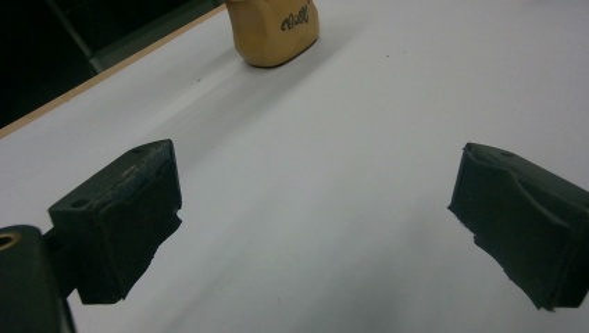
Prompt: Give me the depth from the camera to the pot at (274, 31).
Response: It's 10.1 in away.

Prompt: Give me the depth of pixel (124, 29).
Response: It's 58.5 in away.

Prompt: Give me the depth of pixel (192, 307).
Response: It's 5.5 in away.

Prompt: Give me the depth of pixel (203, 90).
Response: It's 11.2 in away.

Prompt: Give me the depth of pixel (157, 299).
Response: It's 5.7 in away.

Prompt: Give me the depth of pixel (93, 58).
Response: It's 55.2 in away.

